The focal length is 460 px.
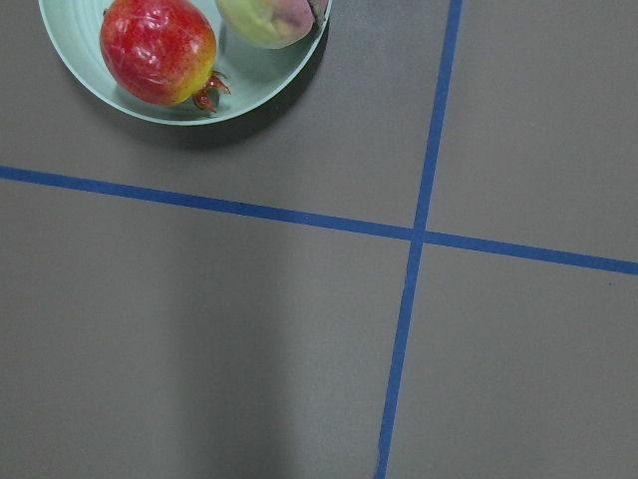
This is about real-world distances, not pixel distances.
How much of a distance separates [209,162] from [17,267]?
18.6cm

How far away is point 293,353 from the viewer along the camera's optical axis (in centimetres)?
38.7

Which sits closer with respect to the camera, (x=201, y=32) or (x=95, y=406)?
(x=201, y=32)

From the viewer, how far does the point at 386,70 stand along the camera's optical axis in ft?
1.24

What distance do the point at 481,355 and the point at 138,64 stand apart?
34.3 centimetres

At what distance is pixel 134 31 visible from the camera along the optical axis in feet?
0.97

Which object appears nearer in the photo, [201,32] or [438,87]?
[201,32]

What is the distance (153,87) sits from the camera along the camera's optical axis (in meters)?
0.31

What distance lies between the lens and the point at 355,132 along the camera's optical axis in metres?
0.38

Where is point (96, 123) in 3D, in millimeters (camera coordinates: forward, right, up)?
(382, -185, 95)

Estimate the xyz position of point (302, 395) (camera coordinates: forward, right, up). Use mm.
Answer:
(388, -14, -133)

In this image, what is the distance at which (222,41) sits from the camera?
37.2 cm

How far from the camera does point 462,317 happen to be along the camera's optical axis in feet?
1.26

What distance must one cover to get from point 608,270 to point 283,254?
271 mm

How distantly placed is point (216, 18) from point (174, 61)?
8.8 cm

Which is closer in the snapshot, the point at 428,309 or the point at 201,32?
the point at 201,32

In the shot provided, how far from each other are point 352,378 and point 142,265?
7.89 inches

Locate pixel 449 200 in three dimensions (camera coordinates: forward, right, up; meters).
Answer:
(0.381, 0.107, 0.031)

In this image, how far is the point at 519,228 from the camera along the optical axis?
1.248ft

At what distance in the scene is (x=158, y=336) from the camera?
1.271 feet

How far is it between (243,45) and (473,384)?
338 mm
